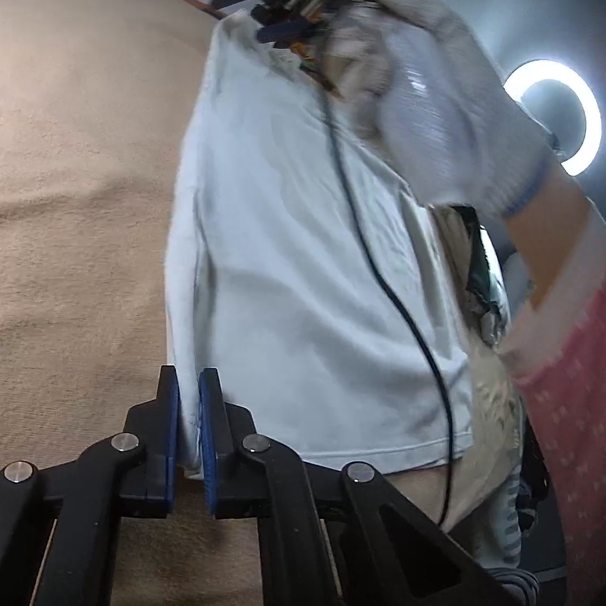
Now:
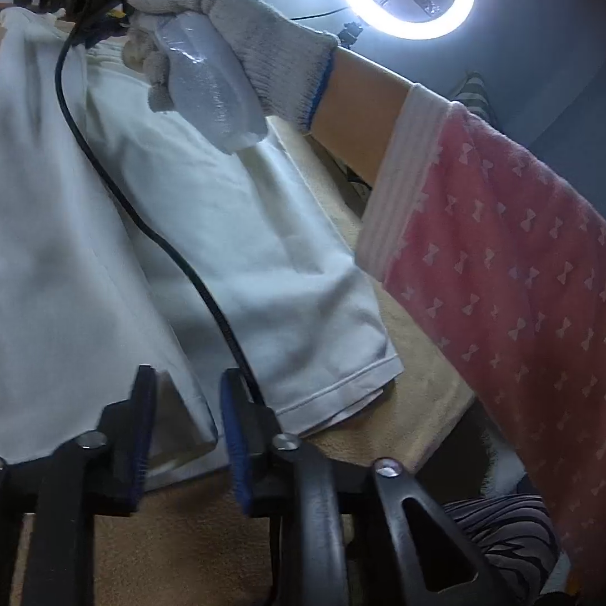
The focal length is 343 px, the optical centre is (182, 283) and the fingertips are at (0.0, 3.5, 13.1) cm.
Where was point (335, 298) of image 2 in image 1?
[454, 380]
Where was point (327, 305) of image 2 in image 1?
[448, 385]
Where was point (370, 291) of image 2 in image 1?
[468, 382]
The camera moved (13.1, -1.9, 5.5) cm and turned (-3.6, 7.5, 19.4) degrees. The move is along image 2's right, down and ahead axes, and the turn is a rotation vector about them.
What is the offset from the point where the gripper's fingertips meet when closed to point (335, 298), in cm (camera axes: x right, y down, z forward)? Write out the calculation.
In image 1: (454, 380)
Lens distortion: too large to triangulate
Estimated depth ≈ 21.3 cm
Right of the camera ≈ 10.3 cm
Down from the camera ≈ 1.0 cm
From the fingertips = (right, down, depth) - fingertips = (10.3, 1.0, 21.3) - (0.0, 3.5, 13.1) = (10.3, -2.5, 8.2) cm
Between the fingers? no
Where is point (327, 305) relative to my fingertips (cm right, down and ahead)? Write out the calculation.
In image 1: (448, 385)
Lens distortion: too large to triangulate
Estimated depth ≈ 20.7 cm
Right of the camera ≈ 9.4 cm
Down from the camera ≈ 1.4 cm
From the fingertips = (right, down, depth) - fingertips = (9.4, 1.4, 20.7) - (0.0, 3.5, 13.1) = (9.4, -2.1, 7.6) cm
Between the fingers? no
